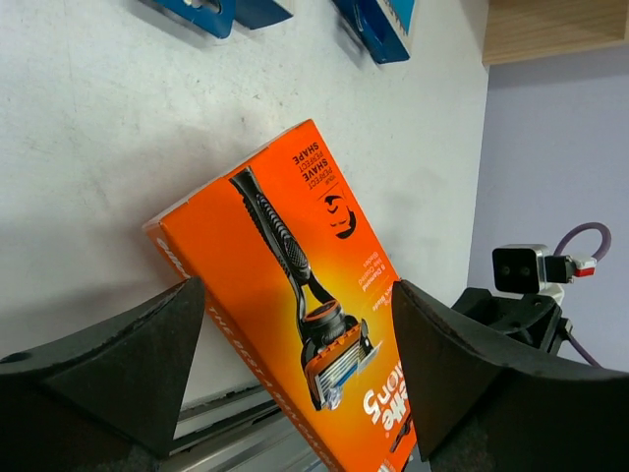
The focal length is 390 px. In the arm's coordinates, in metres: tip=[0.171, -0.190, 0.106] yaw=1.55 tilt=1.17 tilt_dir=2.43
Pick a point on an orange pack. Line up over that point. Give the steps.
Orange pack: at (278, 240)
Spot straight below the gripper: (255, 277)
Gap right in the image ≈ 0.016 m
Gap up in the image ≈ 0.014 m
Image right, in the arm's axes = (cos(yaw), sin(yaw)) = (cos(1.55), sin(1.55)) = (0.021, 1.000)
Image up, in the arm's axes = (-sin(yaw), cos(yaw)) = (-1.000, 0.021)
Move = gap right × image right + gap up × image up = 0.016 × (0.021, 1.000) + 0.014 × (-1.000, 0.021) = (-0.014, 0.016) m
Goal = tip + move = (0.171, -0.190) + (-0.014, 0.016) = (0.157, -0.174) m
Distance to move = √((-0.014)² + 0.016²) = 0.021 m
Already lined up (within 0.02 m)? 0.021 ≥ 0.02, so no
